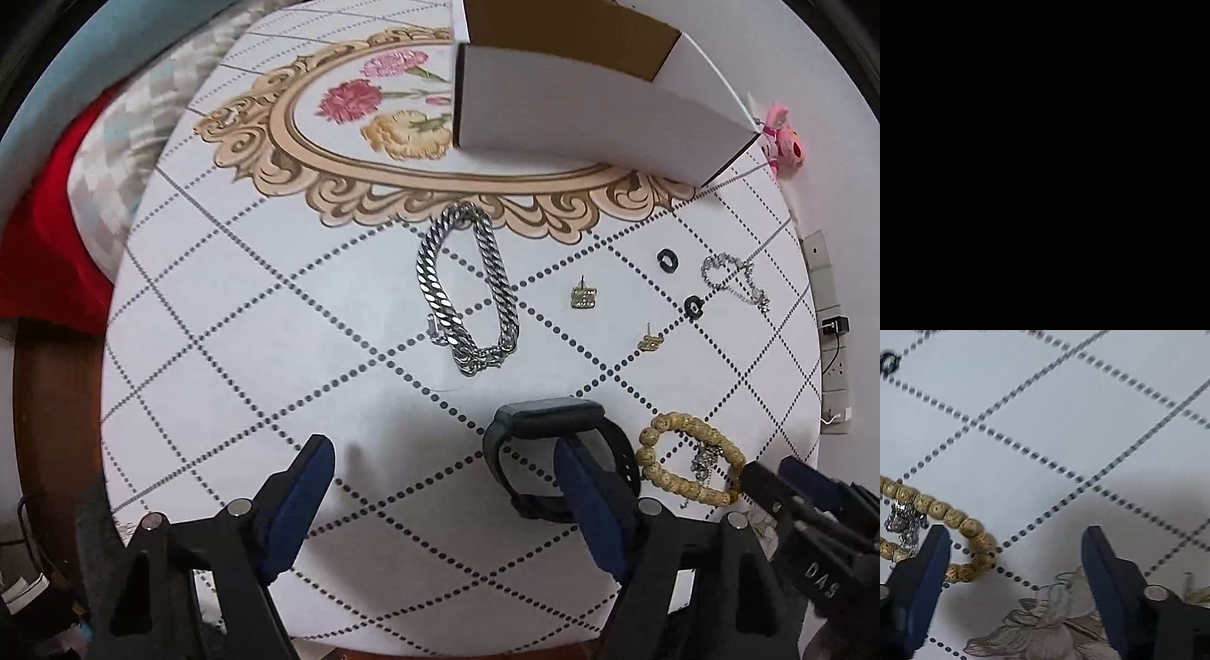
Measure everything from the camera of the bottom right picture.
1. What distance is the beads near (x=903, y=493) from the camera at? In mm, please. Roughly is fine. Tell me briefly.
About 138 millimetres from the camera.
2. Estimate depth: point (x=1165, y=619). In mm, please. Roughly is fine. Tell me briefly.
It's roughly 72 millimetres from the lens.
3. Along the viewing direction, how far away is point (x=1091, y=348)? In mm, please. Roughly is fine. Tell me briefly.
Point (x=1091, y=348) sits about 138 millimetres away.
